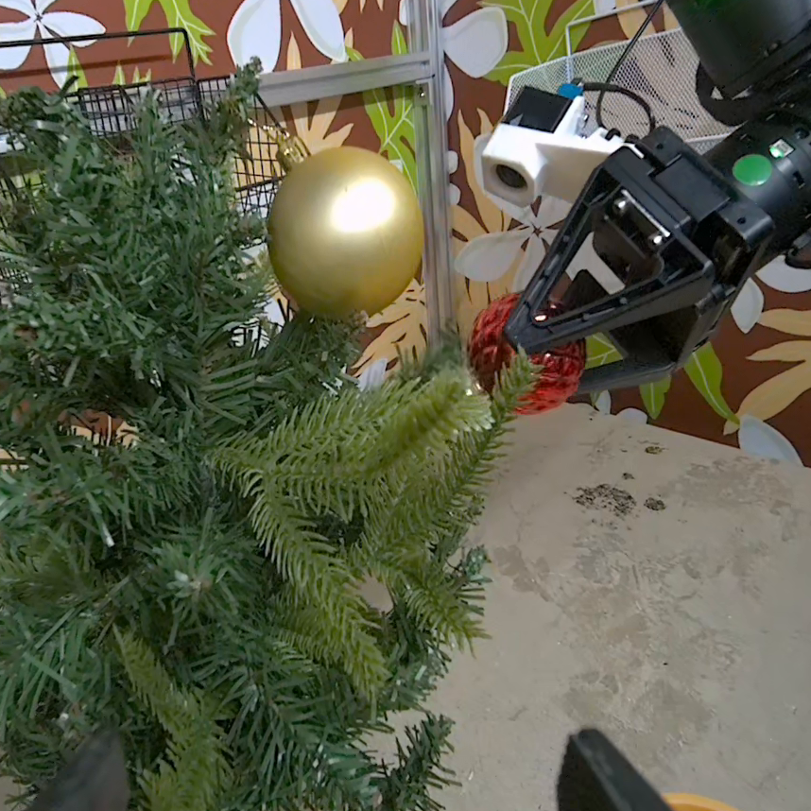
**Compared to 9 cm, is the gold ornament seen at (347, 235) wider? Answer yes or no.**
No

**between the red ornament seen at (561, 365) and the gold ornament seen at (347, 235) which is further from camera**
red ornament

